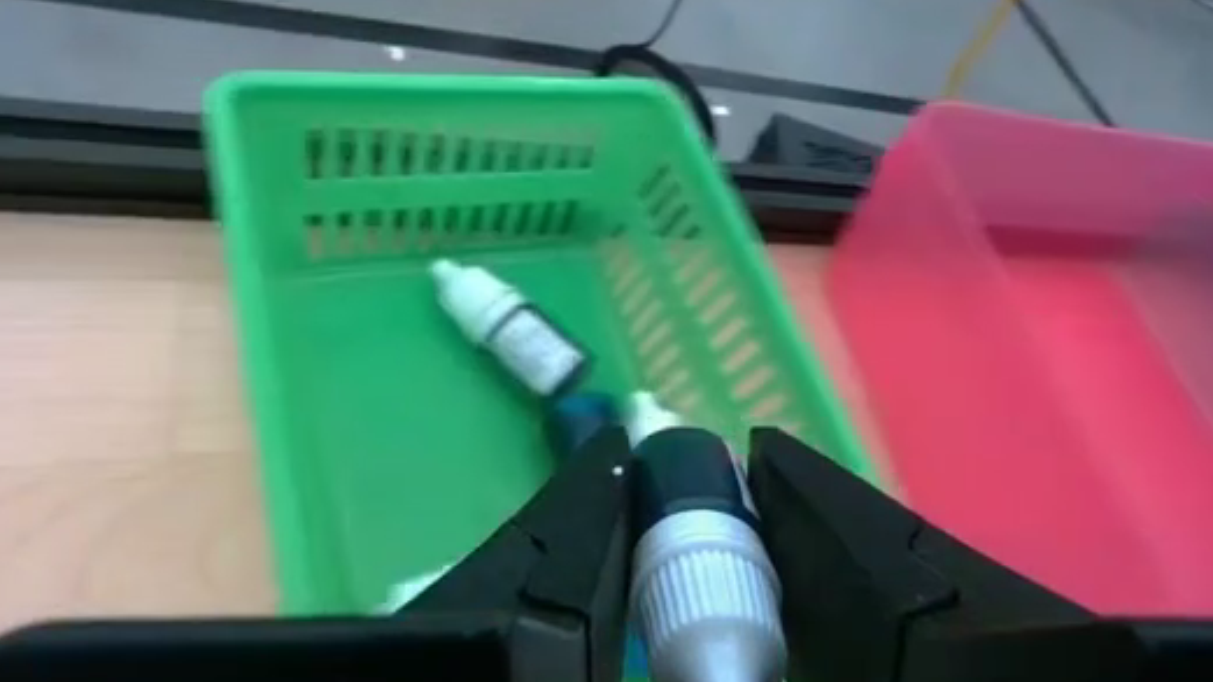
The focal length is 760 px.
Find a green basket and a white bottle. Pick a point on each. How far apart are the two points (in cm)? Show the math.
Green basket: pixel (545, 178), depth ≈ 20.5 cm
White bottle: pixel (487, 306), depth ≈ 19.4 cm
Gap in the image plane ≈ 3.8 cm
Depth gap = 20.5 - 19.4 = 1.1 cm
Straight-line distance = √(gap in the image plane² + depth gap²) = √(3.8² + 1.1²) = 4.0 cm
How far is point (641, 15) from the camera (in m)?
1.833
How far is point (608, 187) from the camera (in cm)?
21.6
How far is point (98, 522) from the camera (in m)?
0.155
